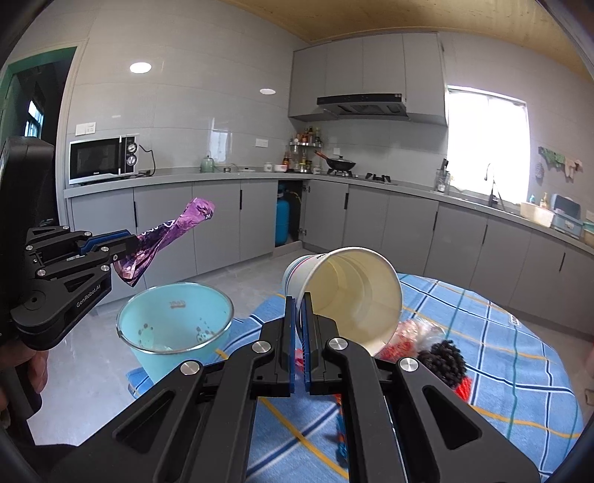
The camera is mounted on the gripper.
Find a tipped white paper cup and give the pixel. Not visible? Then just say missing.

(349, 293)

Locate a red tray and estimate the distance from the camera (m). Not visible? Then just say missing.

missing

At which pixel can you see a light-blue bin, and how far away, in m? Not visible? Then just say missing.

(174, 327), 0.45 m

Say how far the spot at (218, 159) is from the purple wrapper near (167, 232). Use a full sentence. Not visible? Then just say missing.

The distance separating the spot at (218, 159) and the purple wrapper near (167, 232) is roughly 2.04 m.

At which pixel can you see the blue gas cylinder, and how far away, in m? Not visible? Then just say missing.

(283, 220), 2.24 m

